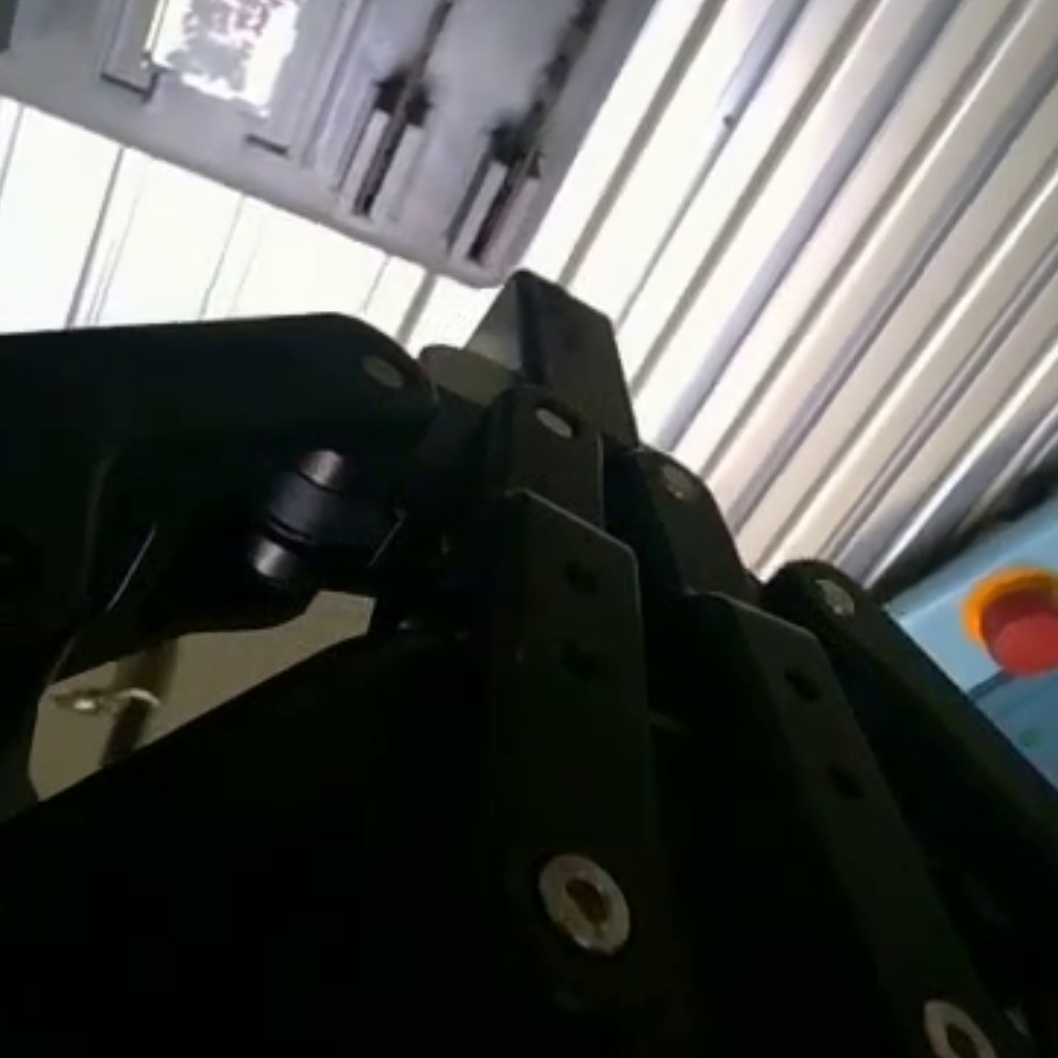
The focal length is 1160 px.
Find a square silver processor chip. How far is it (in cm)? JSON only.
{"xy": [222, 39], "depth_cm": 31.4}
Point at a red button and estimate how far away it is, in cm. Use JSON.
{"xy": [1033, 636], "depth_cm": 38.1}
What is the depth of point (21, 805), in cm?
6.9
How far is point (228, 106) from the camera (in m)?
0.330
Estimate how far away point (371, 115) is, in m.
0.316
